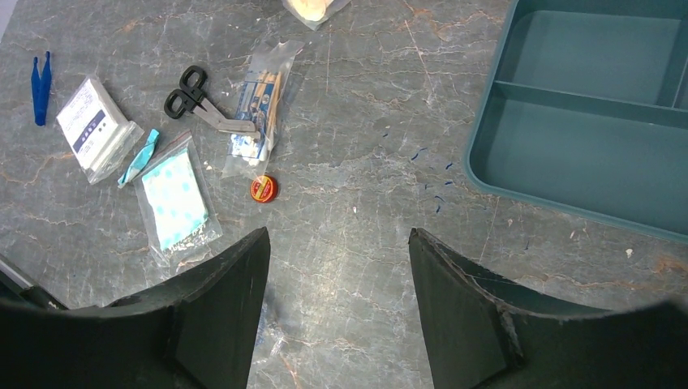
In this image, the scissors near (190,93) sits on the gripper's left.
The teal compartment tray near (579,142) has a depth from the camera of 245 mm.
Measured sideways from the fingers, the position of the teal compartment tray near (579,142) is 168 mm right.
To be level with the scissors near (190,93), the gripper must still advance 235 mm.
